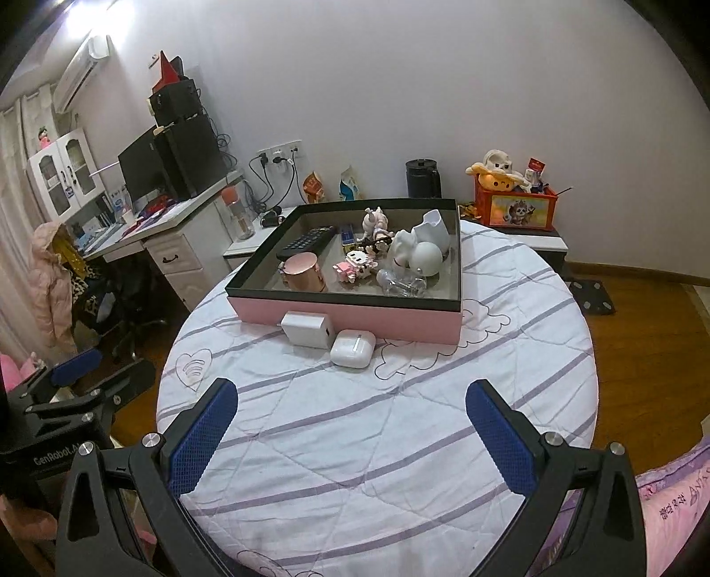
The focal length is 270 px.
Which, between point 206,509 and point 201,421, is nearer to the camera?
point 201,421

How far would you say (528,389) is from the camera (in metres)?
0.207

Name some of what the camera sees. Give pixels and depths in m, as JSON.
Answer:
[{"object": "white earbud case", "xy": [353, 349], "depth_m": 0.272}, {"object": "black remote", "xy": [306, 242], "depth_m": 0.398}, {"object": "low cabinet", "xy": [544, 242], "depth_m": 0.840}, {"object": "red toy box", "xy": [515, 204], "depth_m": 0.863}, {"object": "white charger", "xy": [309, 334], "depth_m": 0.290}, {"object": "rose-gold jar", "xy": [304, 271], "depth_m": 0.321}]

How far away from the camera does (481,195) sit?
94.3 cm

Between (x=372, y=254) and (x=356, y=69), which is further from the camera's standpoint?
(x=356, y=69)

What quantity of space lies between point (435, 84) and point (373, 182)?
0.553 m

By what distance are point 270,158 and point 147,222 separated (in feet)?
2.290

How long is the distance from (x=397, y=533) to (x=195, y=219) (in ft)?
3.982

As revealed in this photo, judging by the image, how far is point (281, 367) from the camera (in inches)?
11.49

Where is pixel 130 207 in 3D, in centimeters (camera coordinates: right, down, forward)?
(-158.1, -69.5, 140.5)

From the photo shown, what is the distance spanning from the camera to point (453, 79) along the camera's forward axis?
763mm

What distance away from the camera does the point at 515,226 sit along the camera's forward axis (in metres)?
0.926

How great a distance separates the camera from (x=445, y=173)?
3.522 ft

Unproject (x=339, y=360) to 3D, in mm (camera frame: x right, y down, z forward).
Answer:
(-11, 57, 275)

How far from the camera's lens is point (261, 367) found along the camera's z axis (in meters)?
0.297

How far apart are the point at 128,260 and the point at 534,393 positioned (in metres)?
2.156

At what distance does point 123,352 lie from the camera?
1446 millimetres

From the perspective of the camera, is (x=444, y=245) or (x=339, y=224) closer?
(x=444, y=245)
